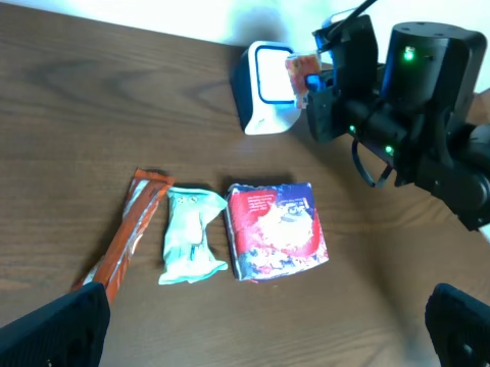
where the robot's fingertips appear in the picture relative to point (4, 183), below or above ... below
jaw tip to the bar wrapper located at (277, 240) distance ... 34.0 centimetres
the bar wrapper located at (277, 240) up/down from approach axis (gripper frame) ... down by 18.4 centimetres
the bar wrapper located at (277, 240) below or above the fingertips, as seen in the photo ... above
